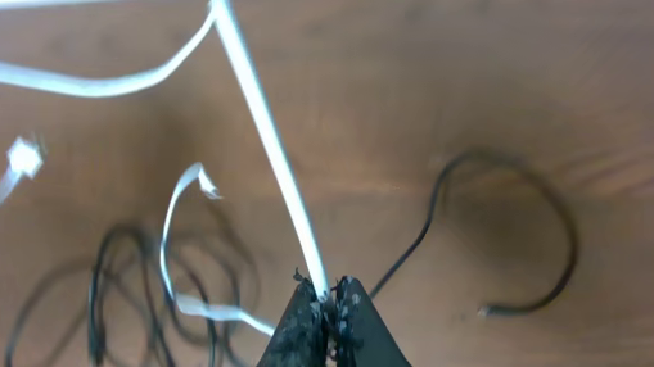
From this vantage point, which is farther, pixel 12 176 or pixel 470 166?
pixel 12 176

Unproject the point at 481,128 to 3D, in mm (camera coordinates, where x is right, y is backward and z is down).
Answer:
(173, -469, -62)

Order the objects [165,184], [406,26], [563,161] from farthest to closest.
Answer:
[406,26], [165,184], [563,161]

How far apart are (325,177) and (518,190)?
0.667 ft

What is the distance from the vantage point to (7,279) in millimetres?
462

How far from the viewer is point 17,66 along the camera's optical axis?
0.59 meters

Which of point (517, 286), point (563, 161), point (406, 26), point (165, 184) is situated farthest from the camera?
point (406, 26)

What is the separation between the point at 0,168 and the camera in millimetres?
523

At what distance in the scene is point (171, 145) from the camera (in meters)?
0.51

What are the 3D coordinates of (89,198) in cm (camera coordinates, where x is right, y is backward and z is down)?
(-28.4, -49.1, 1.7)

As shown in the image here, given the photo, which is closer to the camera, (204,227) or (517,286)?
(517,286)

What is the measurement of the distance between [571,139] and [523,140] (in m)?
0.05

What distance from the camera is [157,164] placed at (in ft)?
1.64

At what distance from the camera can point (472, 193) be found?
0.44 m

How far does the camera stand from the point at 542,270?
1.325ft

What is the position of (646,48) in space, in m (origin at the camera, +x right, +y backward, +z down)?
(0.374, -0.484, -0.159)

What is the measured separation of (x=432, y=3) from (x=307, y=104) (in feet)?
0.73

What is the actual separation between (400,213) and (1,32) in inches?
26.34

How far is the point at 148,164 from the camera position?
50.1 cm

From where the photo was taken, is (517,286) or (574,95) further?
(574,95)

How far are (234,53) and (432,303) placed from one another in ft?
1.31

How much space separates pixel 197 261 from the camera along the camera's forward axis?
44.7 cm

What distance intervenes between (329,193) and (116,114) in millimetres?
306
